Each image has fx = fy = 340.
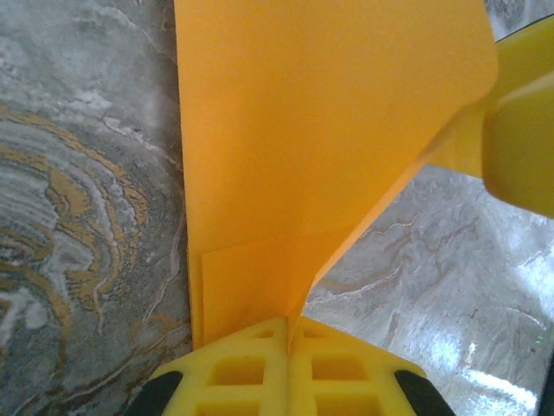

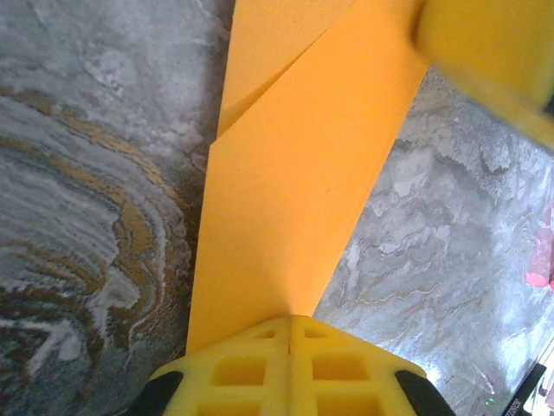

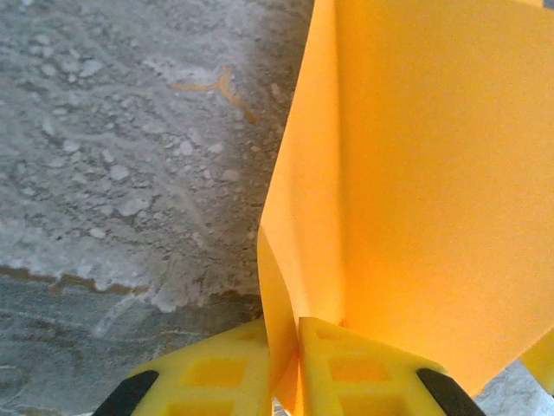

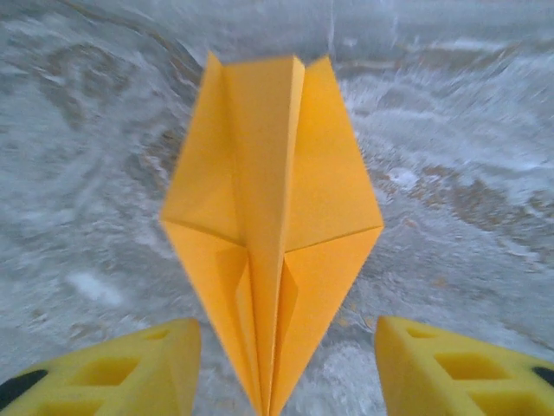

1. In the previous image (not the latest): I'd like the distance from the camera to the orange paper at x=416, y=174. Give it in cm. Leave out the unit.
8.8
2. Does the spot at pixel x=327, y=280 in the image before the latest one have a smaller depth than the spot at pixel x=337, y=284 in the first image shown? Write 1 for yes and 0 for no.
1
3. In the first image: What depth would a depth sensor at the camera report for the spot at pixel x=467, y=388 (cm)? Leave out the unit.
18.8
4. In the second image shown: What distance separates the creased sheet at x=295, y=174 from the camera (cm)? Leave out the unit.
7.6
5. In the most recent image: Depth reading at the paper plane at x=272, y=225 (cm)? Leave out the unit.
15.4
